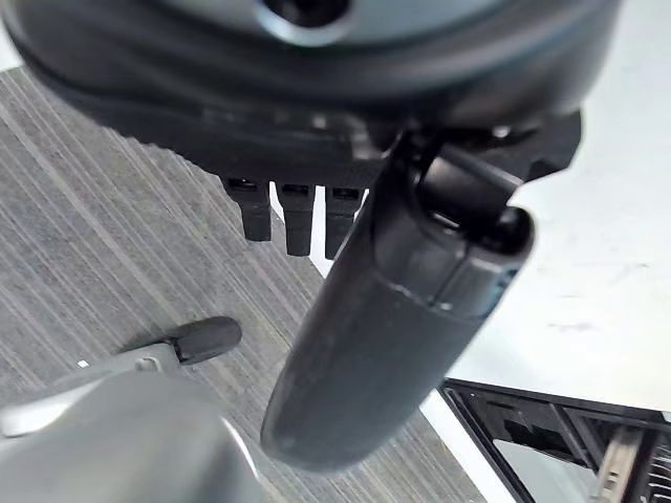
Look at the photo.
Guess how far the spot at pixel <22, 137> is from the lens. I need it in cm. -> About 51.4 centimeters.
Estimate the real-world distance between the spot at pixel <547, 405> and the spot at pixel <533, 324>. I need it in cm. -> About 17.1 centimeters.
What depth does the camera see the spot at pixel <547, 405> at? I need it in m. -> About 0.486 meters.
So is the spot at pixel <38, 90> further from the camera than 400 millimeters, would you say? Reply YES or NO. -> YES.
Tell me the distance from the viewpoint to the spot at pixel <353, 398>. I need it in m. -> About 0.066 meters.
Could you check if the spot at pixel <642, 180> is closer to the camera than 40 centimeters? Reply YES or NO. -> YES.
